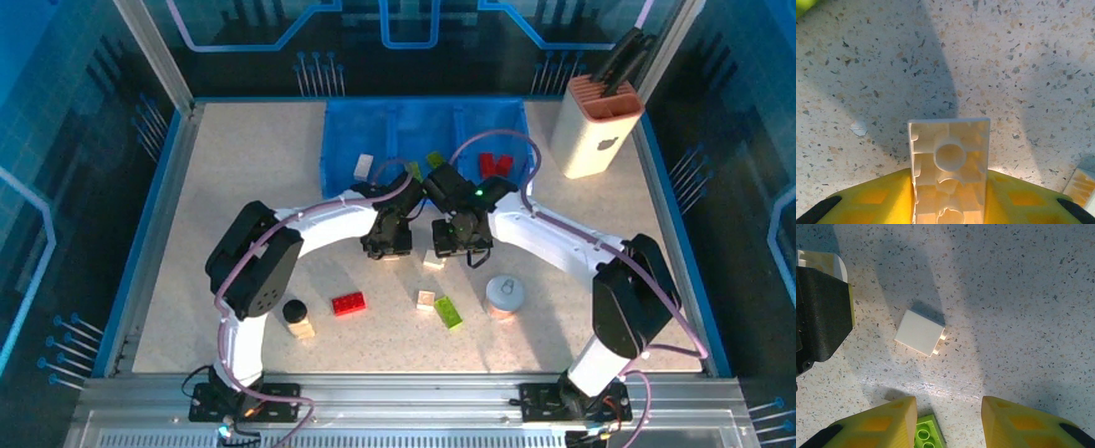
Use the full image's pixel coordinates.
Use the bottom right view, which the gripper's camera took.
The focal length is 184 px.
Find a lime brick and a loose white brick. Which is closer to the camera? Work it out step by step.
Lime brick: pixel (928, 438), depth ≈ 19.3 cm
Loose white brick: pixel (920, 332), depth ≈ 16.6 cm
Compare the depths: 16.6 < 19.3
Answer: loose white brick
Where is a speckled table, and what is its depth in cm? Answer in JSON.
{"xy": [1029, 294], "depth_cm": 16.9}
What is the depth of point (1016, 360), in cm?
18.3
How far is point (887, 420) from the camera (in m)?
0.069
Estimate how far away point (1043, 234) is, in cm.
15.9
